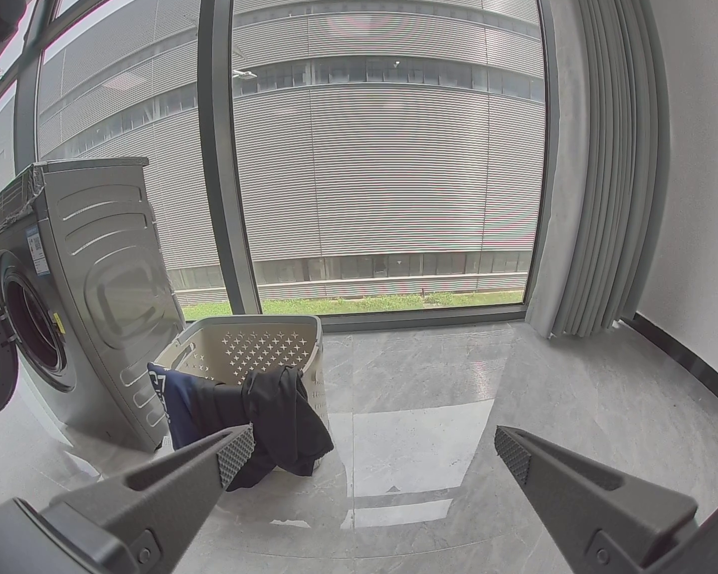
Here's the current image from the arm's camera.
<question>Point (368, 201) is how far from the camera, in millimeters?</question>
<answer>It's 1118 millimeters away.</answer>
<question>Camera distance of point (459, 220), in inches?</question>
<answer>About 45.7 inches from the camera.</answer>
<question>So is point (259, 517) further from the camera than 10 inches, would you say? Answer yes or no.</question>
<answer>yes</answer>
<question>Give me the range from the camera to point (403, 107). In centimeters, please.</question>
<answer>Roughly 96.2 centimeters.</answer>
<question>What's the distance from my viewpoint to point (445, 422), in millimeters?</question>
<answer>Depth: 723 millimeters.</answer>
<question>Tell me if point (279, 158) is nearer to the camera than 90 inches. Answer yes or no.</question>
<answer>yes</answer>
